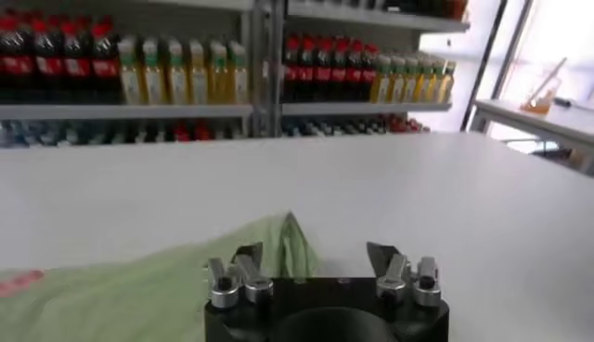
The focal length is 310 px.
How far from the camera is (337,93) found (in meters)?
1.262

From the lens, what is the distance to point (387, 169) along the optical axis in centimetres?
58.1

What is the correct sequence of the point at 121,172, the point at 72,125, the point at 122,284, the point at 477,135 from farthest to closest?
the point at 72,125 > the point at 477,135 > the point at 121,172 > the point at 122,284

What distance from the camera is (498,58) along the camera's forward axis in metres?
2.188

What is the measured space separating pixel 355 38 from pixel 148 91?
1.013m

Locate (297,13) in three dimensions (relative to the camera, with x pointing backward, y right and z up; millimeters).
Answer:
(-1066, 1, 567)

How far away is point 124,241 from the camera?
1.133ft

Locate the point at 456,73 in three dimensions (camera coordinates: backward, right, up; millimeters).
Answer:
(-1998, 1045, 669)

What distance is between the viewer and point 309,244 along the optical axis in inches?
14.35

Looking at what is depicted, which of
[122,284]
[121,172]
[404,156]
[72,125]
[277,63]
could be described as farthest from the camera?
[72,125]

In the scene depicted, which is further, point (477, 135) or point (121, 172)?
point (477, 135)

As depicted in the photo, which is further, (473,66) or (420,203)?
(473,66)

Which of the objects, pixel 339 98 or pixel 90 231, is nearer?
pixel 90 231

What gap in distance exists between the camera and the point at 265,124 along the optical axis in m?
1.097

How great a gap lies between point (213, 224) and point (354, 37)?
4.580 feet

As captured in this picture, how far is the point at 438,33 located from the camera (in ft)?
5.454

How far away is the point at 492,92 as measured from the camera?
2381mm

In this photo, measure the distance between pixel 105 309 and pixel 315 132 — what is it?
1133 mm

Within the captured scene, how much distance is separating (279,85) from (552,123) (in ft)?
3.155

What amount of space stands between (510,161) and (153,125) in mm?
1202

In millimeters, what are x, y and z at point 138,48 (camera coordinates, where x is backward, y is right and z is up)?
(-1011, -527, 422)

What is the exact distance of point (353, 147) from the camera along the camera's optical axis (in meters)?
0.664

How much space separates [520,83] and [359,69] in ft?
6.375
